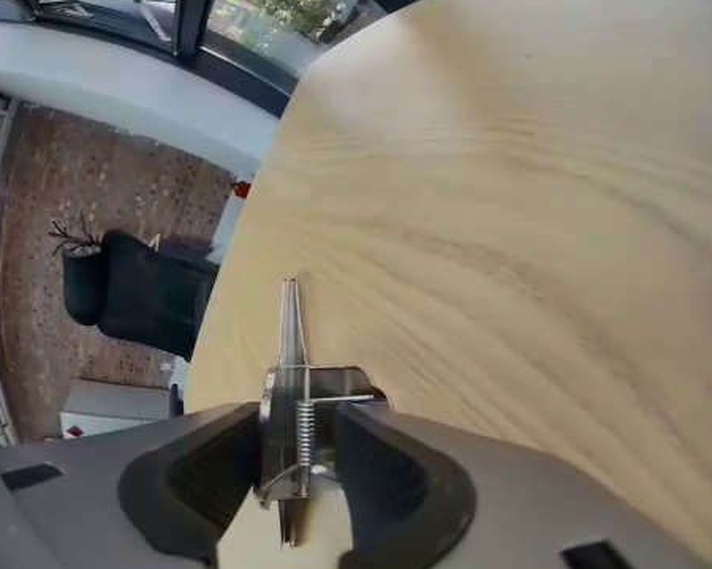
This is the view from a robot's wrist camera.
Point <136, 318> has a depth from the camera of 0.673 m.
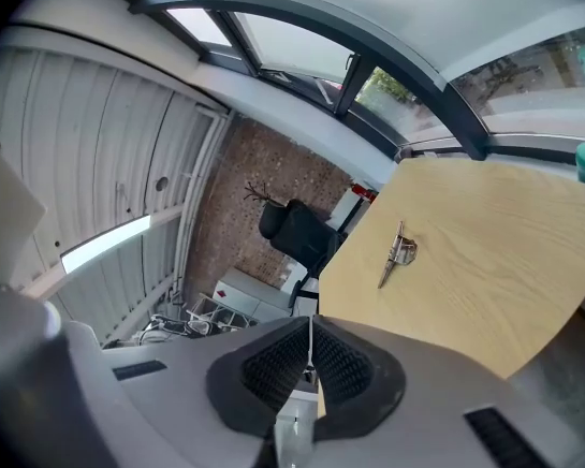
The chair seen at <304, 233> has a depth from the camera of 1.232 m.
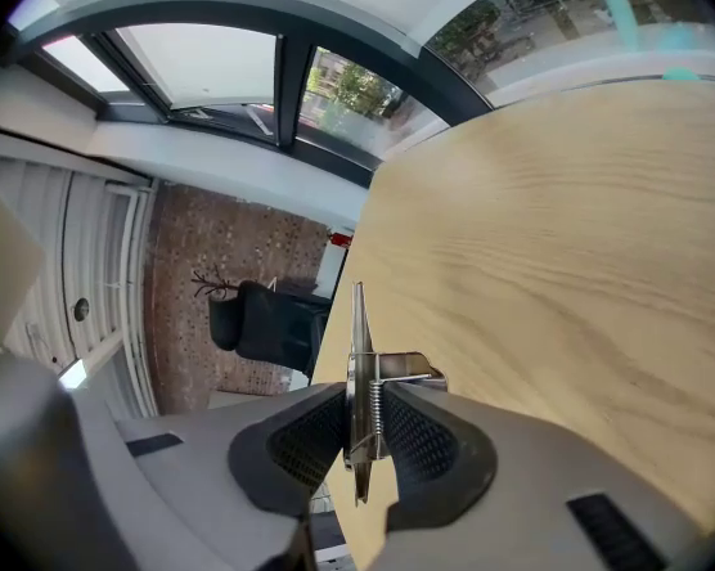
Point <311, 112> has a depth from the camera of 0.918 m.
